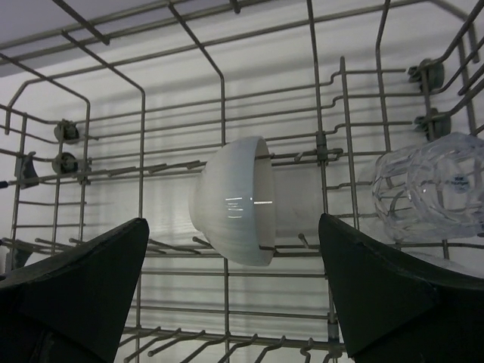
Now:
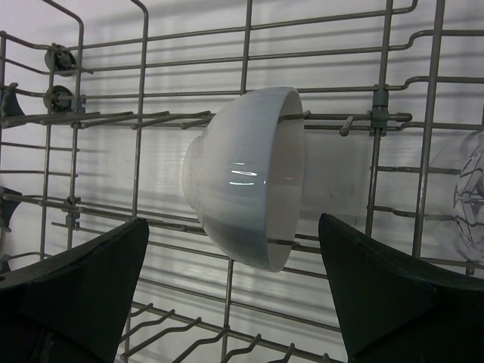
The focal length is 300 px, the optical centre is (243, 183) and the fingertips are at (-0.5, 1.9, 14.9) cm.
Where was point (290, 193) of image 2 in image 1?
[266, 214]
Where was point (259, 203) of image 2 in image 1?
[250, 217]
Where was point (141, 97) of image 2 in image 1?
[142, 154]
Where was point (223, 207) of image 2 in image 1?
[223, 223]
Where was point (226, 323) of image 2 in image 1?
[227, 330]
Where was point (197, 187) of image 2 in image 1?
[199, 213]
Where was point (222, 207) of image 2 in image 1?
[222, 224]
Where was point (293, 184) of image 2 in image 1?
[269, 207]
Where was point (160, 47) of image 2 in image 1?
[152, 117]
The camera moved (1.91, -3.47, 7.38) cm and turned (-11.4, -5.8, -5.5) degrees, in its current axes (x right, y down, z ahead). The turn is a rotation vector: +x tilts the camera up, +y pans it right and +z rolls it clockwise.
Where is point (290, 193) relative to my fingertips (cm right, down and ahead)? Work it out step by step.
Match in image 1: (266, 214)
Lens distortion: small
Corrected for the turn = (266, 214) rotated by (11.4, 5.8, 5.5) degrees = (297, 158)
Disparity in y = 158 - 193 = -35 px
Pixels from centre = 158 - 183 = -25 px
Depth = (focal length * move down - pixels from centre * move ahead) / disparity = (300 * (-3.47) - (-25) * 7.38) / (-35) = (-1041 - (-184.5)) / (-35) = -856.5 / (-35) = 24.5 cm
Right of the camera = (x - centre x) * depth / focal length = (290 - 243) * 24.5 / 300 = 3.8 cm
Down from the camera = (y - centre y) * depth / focal length = (193 - 183) * 24.5 / 300 = 0.8 cm
Offset = (right, down, depth) - fingertips = (3.8, 0.8, 24.5) - (-0.5, 1.9, 14.9) = (4.3, -1.1, 9.6) cm
Between the fingers? no
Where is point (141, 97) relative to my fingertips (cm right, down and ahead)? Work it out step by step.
Match in image 1: (142, 154)
Lens distortion: small
Corrected for the turn = (142, 154) rotated by (11.4, 5.8, 5.5) degrees = (177, 85)
Disparity in x = 177 - 141 = 36 px
Pixels from centre = 177 - 243 = -66 px
Depth = (focal length * move right - pixels from centre * move ahead) / disparity = (300 * 1.91 - (-66) * 7.38) / 36 = (573 - (-487.08)) / 36 = 1060.08 / 36 = 29.4 cm
Right of the camera = (x - centre x) * depth / focal length = (141 - 243) * 29.4 / 300 = -10.0 cm
Down from the camera = (y - centre y) * depth / focal length = (97 - 183) * 29.4 / 300 = -8.4 cm
Offset = (right, down, depth) - fingertips = (-10.0, -8.4, 29.4) - (-0.5, 1.9, 14.9) = (-9.5, -10.3, 14.5) cm
Between the fingers? no
